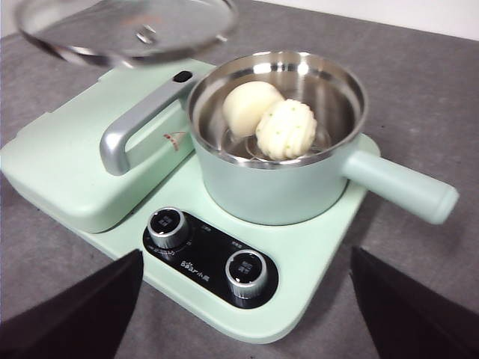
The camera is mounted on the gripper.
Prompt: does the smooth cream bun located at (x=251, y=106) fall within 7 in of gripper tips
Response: No

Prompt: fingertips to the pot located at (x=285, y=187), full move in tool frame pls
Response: Right by 1.3 in, down by 1.3 in, forward by 5.8 in

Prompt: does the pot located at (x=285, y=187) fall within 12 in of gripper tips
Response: Yes

